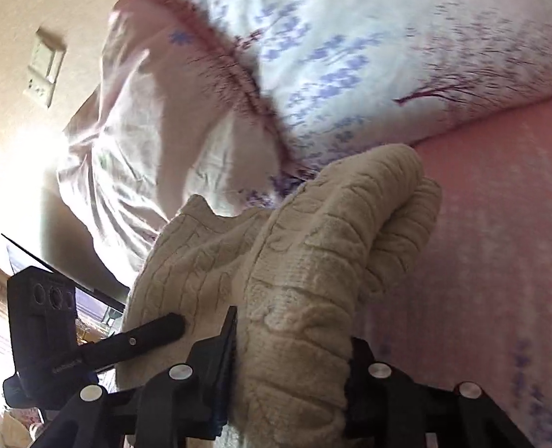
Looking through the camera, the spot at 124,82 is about 11.1 inches away.
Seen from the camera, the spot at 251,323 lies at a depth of 3.8 inches.
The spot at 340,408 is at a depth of 2.8 inches.
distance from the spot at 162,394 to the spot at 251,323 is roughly 1.5 inches
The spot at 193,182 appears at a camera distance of 13.2 inches.
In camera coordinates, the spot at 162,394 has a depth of 2.7 inches.
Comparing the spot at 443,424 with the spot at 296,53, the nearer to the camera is the spot at 443,424.
